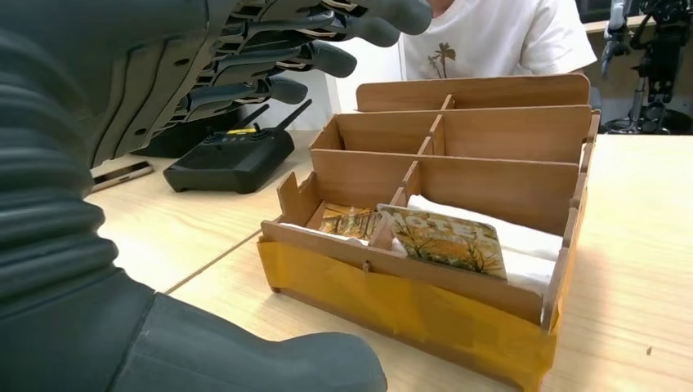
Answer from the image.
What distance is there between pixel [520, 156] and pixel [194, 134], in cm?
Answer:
about 68.2 centimetres
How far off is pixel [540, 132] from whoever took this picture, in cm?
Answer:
about 23.8 centimetres
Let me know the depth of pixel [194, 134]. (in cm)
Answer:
about 75.0 centimetres
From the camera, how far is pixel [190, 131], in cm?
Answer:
about 74.2 centimetres
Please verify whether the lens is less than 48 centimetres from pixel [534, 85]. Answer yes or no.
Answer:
yes
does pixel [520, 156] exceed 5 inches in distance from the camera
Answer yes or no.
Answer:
yes
